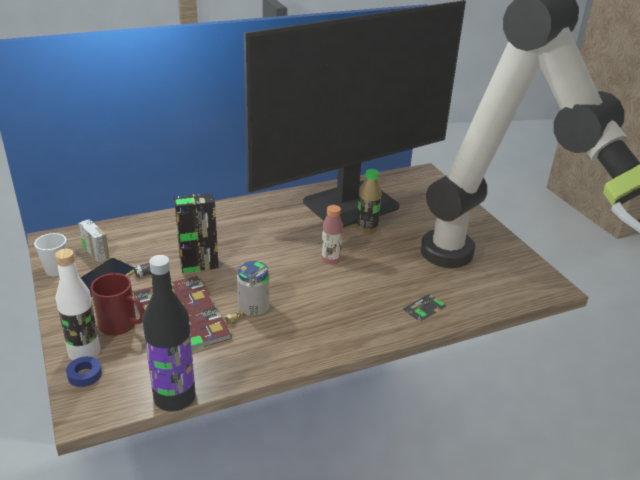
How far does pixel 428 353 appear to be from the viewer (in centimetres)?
271.0

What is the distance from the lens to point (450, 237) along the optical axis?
1.592 metres

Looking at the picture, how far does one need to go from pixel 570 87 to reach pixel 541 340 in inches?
67.53

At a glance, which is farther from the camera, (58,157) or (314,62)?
(58,157)

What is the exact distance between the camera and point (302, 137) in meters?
1.629

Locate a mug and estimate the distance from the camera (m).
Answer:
(116, 307), 1.340 m

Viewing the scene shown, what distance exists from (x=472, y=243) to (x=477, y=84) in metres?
3.064

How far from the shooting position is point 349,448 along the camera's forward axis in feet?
7.577

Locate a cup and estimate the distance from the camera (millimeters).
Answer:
(49, 250), 1480 millimeters

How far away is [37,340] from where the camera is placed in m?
2.689

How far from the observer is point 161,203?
191.3cm

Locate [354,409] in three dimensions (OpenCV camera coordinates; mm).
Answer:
(123, 604, 2454)

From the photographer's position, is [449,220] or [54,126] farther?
[54,126]

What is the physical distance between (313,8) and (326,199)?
2503 mm

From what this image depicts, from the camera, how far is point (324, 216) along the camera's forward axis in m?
1.763

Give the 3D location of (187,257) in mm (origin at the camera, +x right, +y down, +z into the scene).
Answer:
(-296, 39, 1536)

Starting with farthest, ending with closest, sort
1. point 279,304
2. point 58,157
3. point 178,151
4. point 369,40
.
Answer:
point 178,151
point 58,157
point 369,40
point 279,304

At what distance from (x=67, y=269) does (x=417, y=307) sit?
71.6 centimetres

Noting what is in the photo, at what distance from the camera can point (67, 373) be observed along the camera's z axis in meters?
1.259
